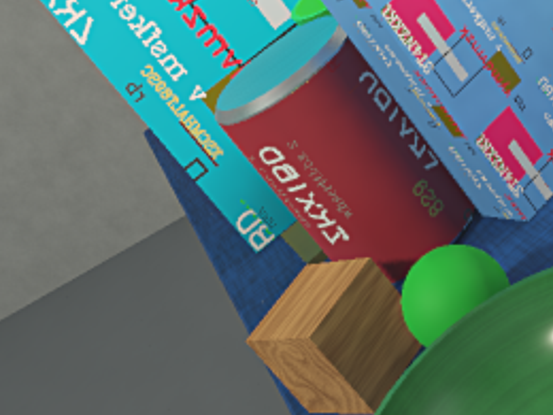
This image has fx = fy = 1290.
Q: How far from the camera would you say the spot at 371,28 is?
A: 0.530 m or so.
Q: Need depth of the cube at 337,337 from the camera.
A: Roughly 0.510 m from the viewpoint.
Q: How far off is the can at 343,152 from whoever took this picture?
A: Somewhere near 0.555 m.
